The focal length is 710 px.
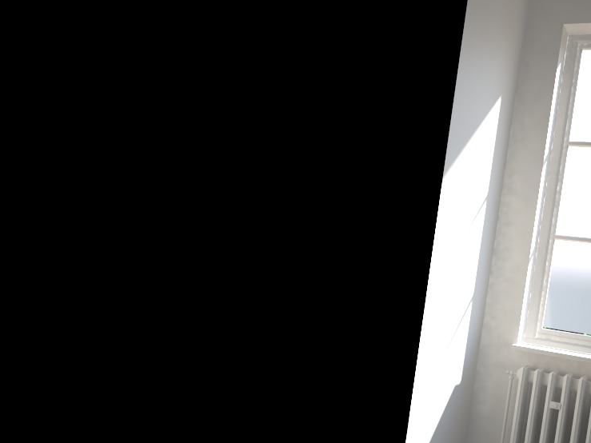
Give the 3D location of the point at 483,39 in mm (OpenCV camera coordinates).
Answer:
(764, -735, 2948)

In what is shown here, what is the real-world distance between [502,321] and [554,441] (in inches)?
23.8

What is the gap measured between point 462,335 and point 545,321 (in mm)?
597

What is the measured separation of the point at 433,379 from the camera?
113 inches

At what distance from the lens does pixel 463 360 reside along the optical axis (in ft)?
10.6

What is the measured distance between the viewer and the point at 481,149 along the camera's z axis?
3.10 meters

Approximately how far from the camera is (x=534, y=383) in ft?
10.4

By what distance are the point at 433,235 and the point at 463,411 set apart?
159 cm

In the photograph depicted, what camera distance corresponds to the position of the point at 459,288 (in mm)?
3037

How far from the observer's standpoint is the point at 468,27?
2.76 metres

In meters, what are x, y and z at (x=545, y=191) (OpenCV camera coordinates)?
(1.24, -0.15, 3.54)

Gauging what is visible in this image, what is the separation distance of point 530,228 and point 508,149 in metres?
0.40

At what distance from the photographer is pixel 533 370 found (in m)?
3.32

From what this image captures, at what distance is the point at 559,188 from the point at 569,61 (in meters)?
0.62

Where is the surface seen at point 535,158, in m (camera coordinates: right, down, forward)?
(1.15, -0.30, 3.43)

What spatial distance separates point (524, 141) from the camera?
11.4 ft

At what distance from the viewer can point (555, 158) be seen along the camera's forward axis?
354 centimetres
